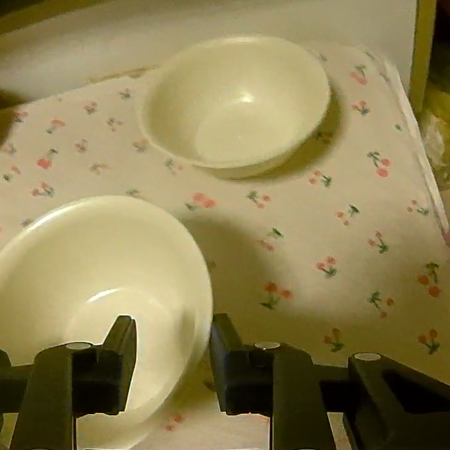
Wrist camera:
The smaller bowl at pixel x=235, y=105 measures 11 centimetres across.
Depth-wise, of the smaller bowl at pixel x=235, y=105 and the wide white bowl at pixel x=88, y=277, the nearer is the wide white bowl.
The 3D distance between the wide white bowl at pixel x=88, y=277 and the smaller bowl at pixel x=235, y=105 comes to 17 centimetres.
